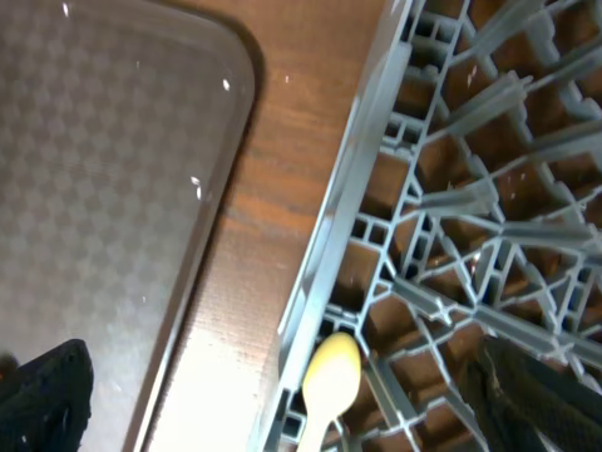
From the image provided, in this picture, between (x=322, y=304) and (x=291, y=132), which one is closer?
(x=322, y=304)

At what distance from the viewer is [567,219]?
252 mm

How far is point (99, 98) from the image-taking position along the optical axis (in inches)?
10.83

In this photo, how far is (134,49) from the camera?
275mm

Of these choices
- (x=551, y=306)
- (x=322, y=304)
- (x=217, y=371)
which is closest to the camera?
(x=322, y=304)

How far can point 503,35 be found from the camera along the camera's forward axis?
0.234 metres

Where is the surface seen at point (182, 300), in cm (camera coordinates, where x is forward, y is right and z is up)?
(27.4, -8.1, -5.1)

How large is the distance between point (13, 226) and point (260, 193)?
0.178 m

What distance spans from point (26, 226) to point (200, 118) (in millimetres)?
145

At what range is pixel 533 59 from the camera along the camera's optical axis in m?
0.271

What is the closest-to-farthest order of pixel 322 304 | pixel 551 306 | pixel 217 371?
1. pixel 322 304
2. pixel 551 306
3. pixel 217 371

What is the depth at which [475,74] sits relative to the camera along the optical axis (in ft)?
0.890

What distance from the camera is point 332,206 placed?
19.8cm

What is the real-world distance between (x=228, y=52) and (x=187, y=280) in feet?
0.517

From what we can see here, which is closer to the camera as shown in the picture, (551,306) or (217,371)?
(551,306)

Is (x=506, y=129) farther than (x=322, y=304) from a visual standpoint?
Yes

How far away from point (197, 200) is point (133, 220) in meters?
0.047

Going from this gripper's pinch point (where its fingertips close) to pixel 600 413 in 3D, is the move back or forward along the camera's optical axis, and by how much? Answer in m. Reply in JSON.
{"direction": "back", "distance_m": 0.031}

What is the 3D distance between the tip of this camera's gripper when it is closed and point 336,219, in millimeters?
92

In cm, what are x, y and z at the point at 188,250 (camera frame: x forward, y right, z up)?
(27.5, -7.7, -1.7)

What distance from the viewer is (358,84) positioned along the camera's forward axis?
27.1cm

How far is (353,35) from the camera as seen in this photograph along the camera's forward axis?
0.277m

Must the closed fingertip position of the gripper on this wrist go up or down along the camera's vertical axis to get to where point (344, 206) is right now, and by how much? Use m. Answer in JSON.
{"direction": "up", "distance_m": 0.043}

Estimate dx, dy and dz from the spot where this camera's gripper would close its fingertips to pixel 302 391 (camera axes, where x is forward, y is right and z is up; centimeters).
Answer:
(15.7, 0.8, -6.7)

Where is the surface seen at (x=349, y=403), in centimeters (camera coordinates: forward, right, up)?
(24.8, 2.9, -10.7)

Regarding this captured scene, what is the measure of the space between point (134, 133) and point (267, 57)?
0.106m

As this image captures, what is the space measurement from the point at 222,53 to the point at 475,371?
25.2cm
